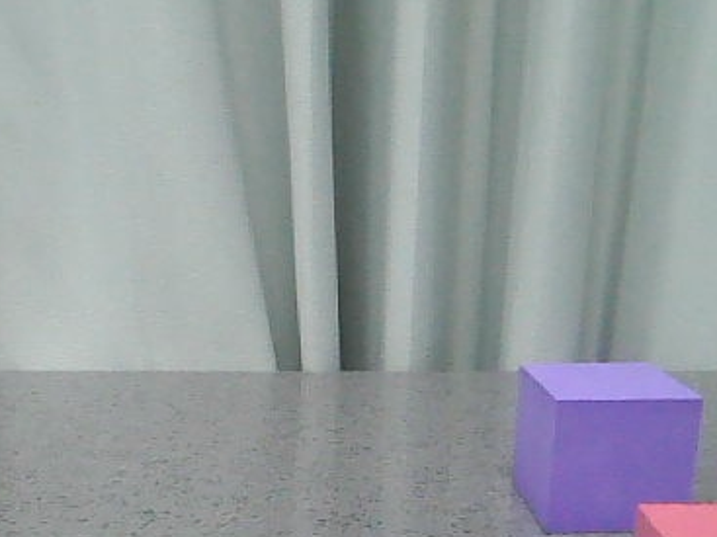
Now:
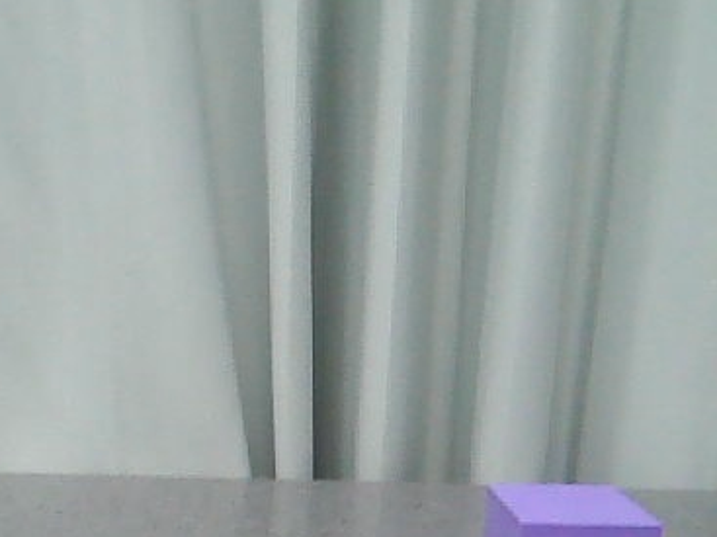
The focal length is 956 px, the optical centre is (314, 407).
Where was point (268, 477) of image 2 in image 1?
[294, 369]
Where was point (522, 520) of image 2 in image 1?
[557, 397]
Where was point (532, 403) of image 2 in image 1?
[564, 286]
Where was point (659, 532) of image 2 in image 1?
[699, 404]
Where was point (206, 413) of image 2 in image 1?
[229, 305]
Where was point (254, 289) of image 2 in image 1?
[275, 176]
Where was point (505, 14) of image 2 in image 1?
out of view
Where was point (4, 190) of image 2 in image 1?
[12, 76]
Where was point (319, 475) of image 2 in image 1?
[347, 365]
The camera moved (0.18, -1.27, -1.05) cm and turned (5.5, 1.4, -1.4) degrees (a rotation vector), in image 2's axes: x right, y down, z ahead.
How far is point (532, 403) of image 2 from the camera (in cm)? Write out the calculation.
Same point in image 1: (564, 286)
Lens distortion: small
Without the rotation = (564, 286) rotated by (-5.5, -1.4, 1.4) degrees = (539, 385)
Disparity in y = 385 − 403 = -18 px
Pixels from centre = 385 − 407 = -22 px
Depth = (focal length × move down − pixels from centre × move ahead) / disparity = (956 × (-1.27) − (-22) × (-1.05)) / (-18) = (-1214.12 − 23.1) / (-18) = -1237.22 / (-18) = 68.7 cm
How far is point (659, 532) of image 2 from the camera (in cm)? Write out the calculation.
Same point in image 1: (699, 404)
Lens distortion: small
Without the rotation = (699, 404) rotated by (-5.5, -1.4, 1.4) degrees = (673, 505)
Disparity in y = 505 − 532 = -27 px
Pixels from centre = 505 − 407 = 98 px
Depth = (focal length × move down − pixels from centre × move ahead) / disparity = (956 × (-1.27) − 98 × (-1.05)) / (-27) = (-1214.12 − (-102.9)) / (-27) = -1111.22 / (-27) = 41.2 cm
